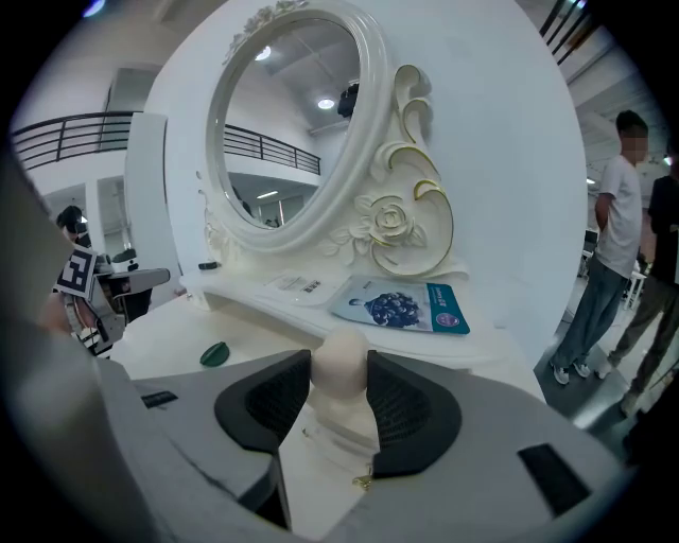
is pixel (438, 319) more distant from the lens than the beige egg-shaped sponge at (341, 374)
yep
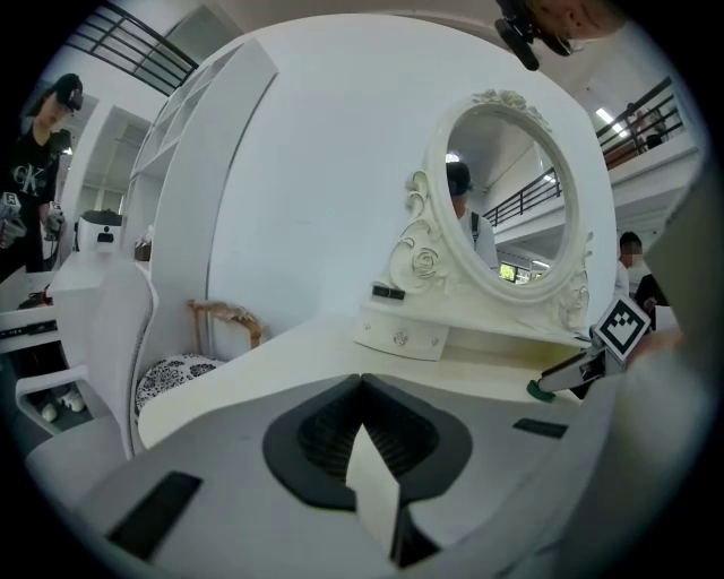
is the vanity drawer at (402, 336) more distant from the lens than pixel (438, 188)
nope
